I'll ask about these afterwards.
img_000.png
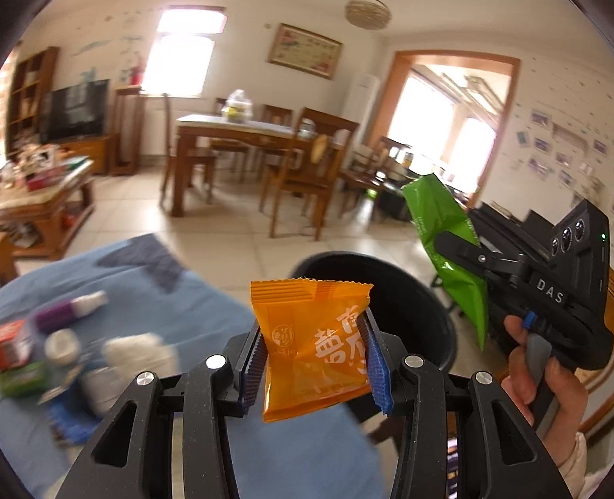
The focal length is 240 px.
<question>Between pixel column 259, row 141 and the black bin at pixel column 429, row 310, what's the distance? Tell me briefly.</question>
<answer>Around 5.3 ft, point to point.</answer>
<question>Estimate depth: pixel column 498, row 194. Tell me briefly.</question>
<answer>About 5.2 ft.</answer>
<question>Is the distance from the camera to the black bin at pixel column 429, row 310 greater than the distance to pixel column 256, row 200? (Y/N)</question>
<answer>N</answer>
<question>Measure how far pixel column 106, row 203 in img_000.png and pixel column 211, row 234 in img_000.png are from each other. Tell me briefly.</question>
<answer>Roughly 3.8 ft.</answer>
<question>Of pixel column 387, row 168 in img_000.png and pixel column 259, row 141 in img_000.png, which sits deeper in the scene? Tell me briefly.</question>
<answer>Pixel column 387, row 168 in img_000.png, I'd say.</answer>
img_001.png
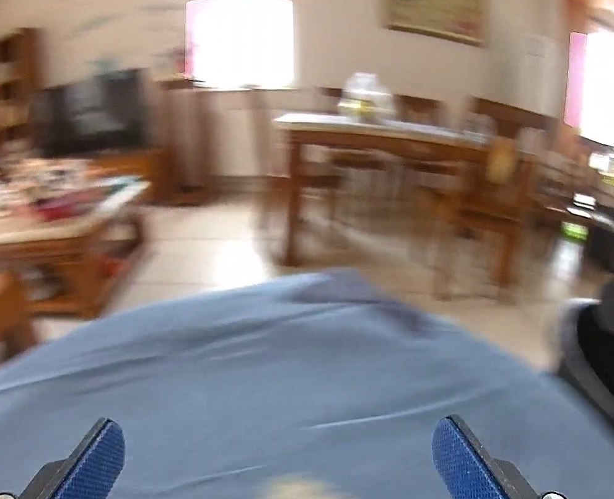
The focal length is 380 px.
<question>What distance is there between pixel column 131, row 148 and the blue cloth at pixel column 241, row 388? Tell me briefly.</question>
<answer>I'd say 10.8 ft.</answer>
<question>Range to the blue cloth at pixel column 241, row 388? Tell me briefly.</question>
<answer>Somewhere near 0.8 ft.</answer>
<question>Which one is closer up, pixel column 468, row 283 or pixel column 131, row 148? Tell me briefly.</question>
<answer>It's pixel column 468, row 283.</answer>
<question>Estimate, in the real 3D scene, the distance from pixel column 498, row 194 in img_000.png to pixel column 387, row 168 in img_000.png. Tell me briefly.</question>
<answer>4.0 ft or so.</answer>
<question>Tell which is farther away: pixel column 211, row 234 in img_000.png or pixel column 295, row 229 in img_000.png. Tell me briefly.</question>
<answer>Pixel column 295, row 229 in img_000.png sits farther back.</answer>
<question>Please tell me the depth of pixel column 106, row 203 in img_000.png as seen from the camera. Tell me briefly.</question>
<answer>About 5.3 ft.</answer>
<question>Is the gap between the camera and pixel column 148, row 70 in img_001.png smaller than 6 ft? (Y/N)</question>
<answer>N</answer>
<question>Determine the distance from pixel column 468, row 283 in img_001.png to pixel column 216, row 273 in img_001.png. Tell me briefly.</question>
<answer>They're about 4.4 ft apart.</answer>
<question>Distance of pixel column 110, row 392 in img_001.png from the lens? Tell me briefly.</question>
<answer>Somewhere near 0.8 ft.</answer>
